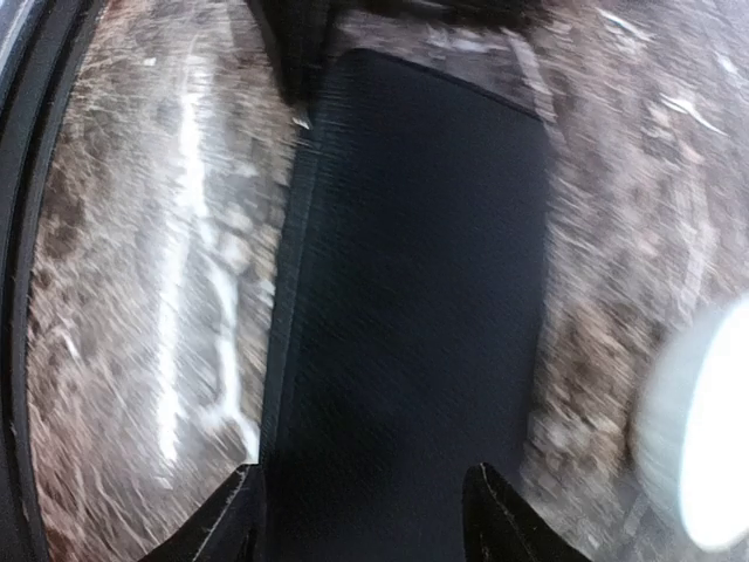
the white bowl near 691,426 sideways distance from gripper:
11.7 cm right
gripper advance to level with the white bowl near 691,426:
1.0 cm
